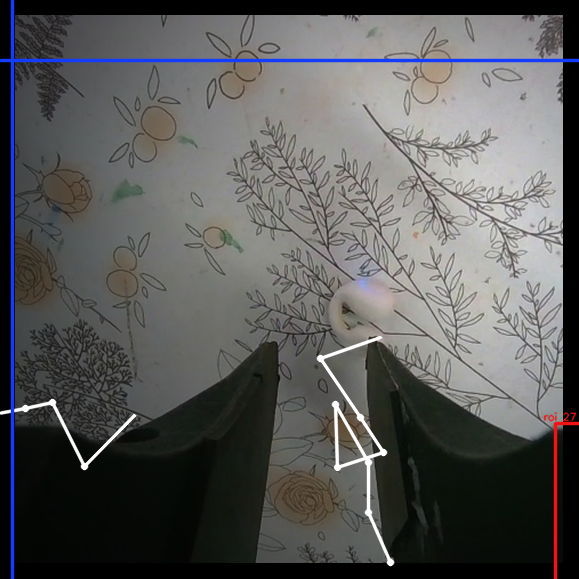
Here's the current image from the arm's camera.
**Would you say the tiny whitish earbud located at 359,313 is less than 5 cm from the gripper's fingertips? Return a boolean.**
True

